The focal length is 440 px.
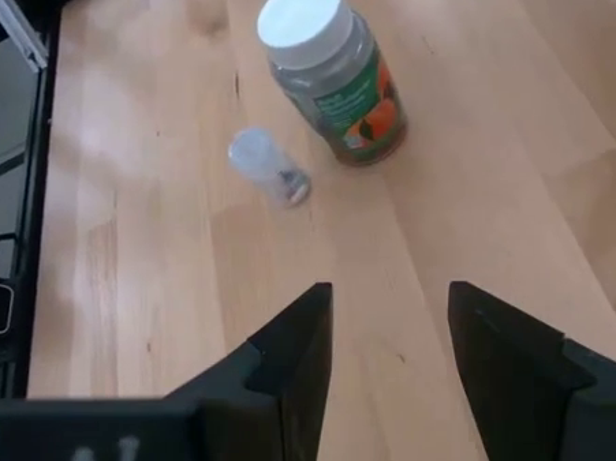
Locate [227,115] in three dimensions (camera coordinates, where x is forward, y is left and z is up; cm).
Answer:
(39.0, 6.8, 9.9)

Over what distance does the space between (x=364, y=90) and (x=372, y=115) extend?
2.1cm

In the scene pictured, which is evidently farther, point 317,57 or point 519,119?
point 519,119

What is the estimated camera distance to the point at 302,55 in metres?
0.231

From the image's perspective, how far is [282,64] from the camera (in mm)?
242

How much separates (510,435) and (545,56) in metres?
0.276

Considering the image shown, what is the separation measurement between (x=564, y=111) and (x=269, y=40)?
179 millimetres

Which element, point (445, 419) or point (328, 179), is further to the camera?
point (328, 179)

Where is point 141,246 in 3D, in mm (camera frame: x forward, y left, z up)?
(372, 132, -13)

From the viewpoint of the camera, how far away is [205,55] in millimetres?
441

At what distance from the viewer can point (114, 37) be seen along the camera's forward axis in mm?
528

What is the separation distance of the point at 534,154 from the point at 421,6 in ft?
0.548

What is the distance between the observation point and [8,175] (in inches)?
19.68

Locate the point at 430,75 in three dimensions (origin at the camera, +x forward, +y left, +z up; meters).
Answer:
(0.311, -0.089, 0.112)

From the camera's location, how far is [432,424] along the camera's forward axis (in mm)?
230

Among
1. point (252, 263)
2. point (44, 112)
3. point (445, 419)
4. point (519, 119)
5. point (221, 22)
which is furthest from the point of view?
point (44, 112)

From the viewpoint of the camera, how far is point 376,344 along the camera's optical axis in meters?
0.260

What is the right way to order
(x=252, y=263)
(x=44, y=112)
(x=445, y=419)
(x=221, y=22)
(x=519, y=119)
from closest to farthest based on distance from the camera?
1. (x=445, y=419)
2. (x=519, y=119)
3. (x=252, y=263)
4. (x=221, y=22)
5. (x=44, y=112)

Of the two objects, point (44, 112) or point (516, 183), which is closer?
point (516, 183)

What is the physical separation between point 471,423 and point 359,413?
0.062 meters

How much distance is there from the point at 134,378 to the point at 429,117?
277 millimetres

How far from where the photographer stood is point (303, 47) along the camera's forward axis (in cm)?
22.7

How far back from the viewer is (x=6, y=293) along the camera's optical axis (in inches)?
15.79
